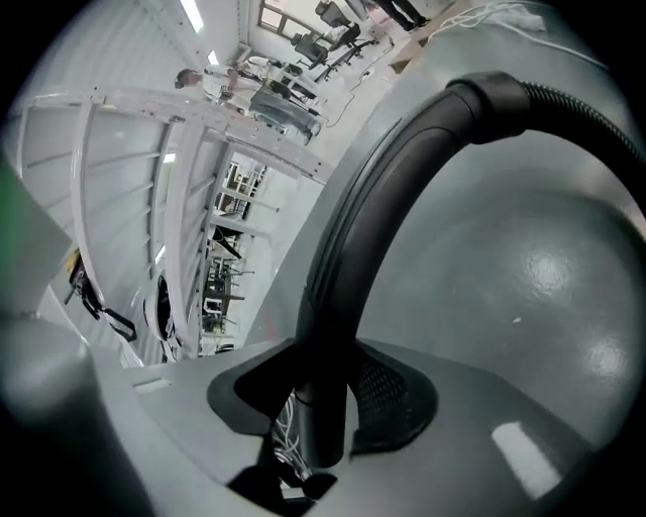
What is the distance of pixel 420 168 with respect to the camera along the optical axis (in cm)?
6.2

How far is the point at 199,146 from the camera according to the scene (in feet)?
0.798

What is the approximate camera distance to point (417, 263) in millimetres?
174

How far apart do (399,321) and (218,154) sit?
1004 millimetres

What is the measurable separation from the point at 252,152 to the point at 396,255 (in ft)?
3.229

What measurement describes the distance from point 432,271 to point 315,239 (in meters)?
0.260

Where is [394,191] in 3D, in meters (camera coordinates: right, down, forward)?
(0.032, -0.032, 0.063)

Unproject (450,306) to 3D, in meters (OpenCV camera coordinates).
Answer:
(0.137, 0.049, 0.134)

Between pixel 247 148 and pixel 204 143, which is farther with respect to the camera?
pixel 247 148

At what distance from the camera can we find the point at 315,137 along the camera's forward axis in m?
1.466

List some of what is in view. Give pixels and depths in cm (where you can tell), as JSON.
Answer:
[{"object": "ribbed hose", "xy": [596, 112]}, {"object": "black curved handle pipe", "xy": [379, 193], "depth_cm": 6.3}]

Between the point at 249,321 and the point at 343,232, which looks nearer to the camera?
the point at 343,232

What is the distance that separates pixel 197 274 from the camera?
940 mm

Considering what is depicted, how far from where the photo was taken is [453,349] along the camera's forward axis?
11.9cm

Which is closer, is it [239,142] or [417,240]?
[417,240]

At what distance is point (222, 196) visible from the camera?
406.4cm

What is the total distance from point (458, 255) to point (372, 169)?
0.151 m

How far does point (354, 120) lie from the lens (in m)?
0.935
